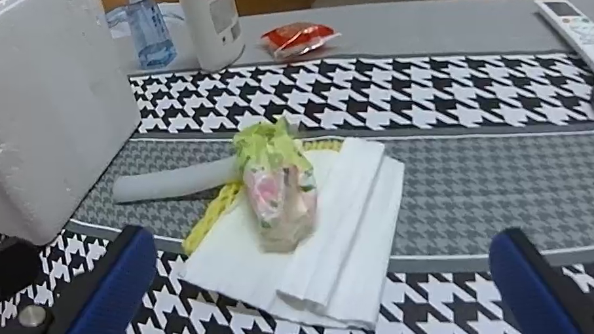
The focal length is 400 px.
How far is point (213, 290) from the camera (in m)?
0.185
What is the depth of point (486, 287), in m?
0.177
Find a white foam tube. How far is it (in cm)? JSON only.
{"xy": [199, 177], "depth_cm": 26.5}
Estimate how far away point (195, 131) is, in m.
0.342
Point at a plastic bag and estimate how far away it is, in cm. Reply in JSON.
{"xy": [297, 38], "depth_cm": 41.2}
